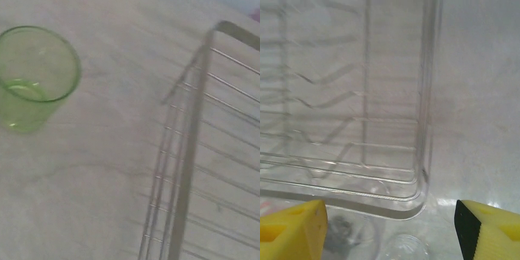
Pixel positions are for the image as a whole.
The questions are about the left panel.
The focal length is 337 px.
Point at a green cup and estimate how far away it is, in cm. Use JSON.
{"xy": [34, 76], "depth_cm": 34.7}
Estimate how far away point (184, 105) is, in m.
0.418
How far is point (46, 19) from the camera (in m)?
0.393
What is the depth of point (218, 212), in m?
0.371
